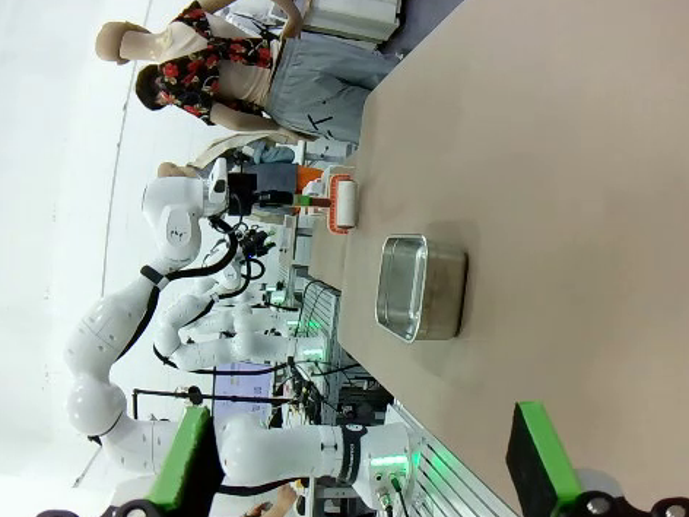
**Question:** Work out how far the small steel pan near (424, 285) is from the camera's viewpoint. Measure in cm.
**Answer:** Roughly 57.4 centimeters

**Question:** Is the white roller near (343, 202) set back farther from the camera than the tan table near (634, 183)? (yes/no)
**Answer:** Yes

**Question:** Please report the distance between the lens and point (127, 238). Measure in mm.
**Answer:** Roughly 4819 millimeters

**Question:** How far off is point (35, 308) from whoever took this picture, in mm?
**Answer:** Roughly 4587 millimeters

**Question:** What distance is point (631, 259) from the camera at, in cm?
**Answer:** Roughly 33.9 centimeters

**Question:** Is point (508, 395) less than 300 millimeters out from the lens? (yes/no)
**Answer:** No

